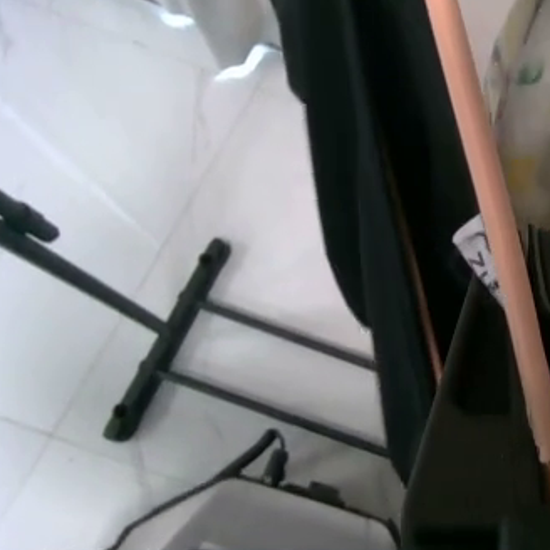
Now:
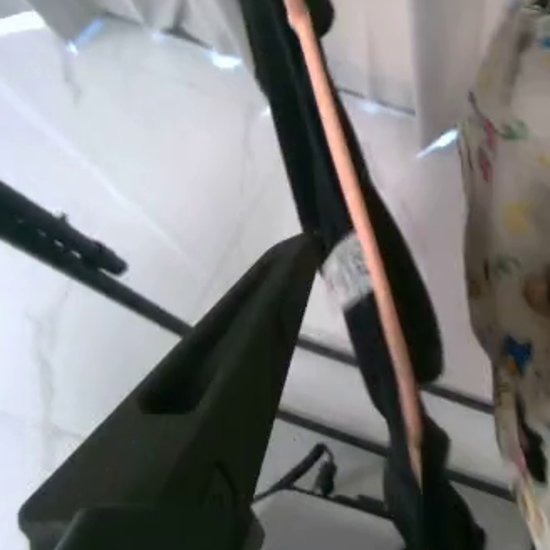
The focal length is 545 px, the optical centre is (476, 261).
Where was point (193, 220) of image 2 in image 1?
[138, 189]
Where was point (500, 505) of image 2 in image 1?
hidden
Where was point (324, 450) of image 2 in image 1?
[276, 435]
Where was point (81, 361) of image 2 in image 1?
[10, 338]
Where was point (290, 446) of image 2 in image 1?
[240, 431]
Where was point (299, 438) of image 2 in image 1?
[249, 422]
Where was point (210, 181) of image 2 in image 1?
[157, 149]
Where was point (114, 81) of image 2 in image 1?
[50, 34]
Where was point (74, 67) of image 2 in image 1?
[3, 17]
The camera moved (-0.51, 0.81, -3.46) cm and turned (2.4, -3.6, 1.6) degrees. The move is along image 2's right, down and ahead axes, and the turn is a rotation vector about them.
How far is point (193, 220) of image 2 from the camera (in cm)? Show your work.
Same point in image 1: (138, 189)
Lens distortion: small
With the camera's turn undone = (138, 189) rotated by (-2.4, 3.6, -1.6) degrees = (184, 223)
Parallax in x = 184 - 193 = -9 px, too small to triangulate
Depth ≈ 121.9 cm
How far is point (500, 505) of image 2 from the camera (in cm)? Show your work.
Same point in image 1: hidden, so can't triangulate
Depth ≈ 107.4 cm
